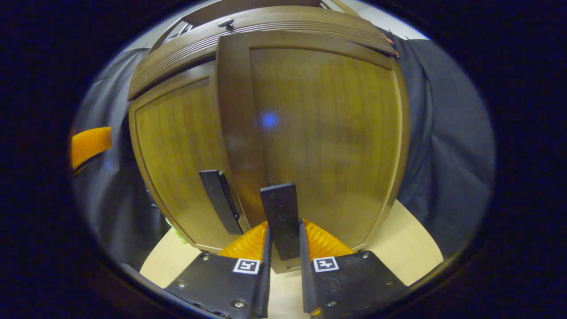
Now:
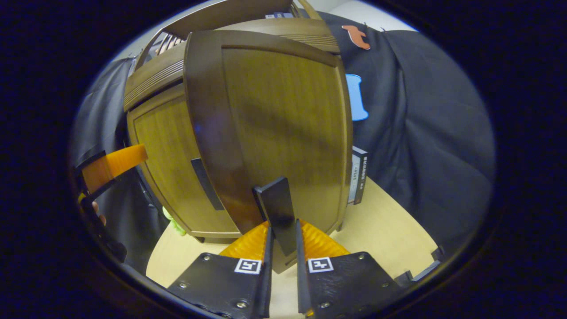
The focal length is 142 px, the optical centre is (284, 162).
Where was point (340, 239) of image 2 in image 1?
hidden
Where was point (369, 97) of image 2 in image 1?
hidden
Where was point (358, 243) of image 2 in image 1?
hidden
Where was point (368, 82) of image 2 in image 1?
hidden
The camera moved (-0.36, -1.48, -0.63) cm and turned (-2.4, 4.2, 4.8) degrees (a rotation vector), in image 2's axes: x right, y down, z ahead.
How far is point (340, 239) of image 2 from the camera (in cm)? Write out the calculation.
In image 1: hidden, so can't triangulate
Estimated depth ≈ 36.0 cm
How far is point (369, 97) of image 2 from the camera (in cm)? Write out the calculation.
In image 1: hidden, so can't triangulate
Estimated depth ≈ 57.4 cm
